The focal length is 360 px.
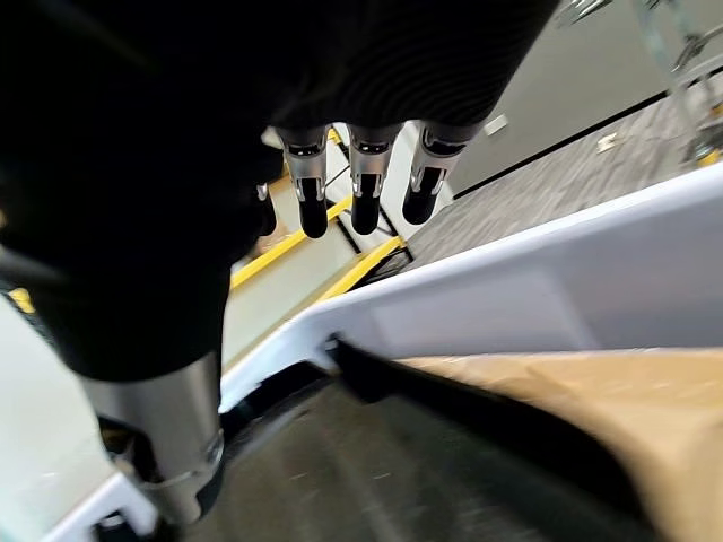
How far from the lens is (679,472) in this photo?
93mm

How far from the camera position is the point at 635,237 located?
0.377 feet

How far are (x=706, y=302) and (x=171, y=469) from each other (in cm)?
15.9

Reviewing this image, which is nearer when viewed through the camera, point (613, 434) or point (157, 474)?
point (157, 474)

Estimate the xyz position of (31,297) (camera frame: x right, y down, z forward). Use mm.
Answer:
(-50, 1, 57)

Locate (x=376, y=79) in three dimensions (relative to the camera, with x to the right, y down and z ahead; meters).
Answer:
(0.006, -0.039, 0.067)

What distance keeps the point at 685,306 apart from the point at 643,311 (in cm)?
1.2

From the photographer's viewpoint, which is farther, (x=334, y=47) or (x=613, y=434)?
(x=613, y=434)

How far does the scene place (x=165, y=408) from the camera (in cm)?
7.1

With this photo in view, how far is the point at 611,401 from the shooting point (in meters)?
0.12

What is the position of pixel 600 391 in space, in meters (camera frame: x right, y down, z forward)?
(0.085, 0.034, 0.119)

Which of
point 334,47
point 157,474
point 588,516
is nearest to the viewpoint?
point 334,47

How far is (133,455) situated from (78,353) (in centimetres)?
2.6

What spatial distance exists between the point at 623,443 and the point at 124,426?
13.3 cm

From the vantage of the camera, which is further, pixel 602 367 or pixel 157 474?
pixel 602 367

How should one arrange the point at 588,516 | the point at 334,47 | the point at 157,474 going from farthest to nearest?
the point at 588,516
the point at 157,474
the point at 334,47

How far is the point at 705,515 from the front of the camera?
3.31 inches

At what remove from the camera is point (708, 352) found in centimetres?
10.6

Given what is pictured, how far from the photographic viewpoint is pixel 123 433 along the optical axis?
7.2 cm

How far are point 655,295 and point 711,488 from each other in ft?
0.20

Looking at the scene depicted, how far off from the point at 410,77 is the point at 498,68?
0.02 m

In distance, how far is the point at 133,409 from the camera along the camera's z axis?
6.9 cm

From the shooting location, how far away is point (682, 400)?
0.340ft
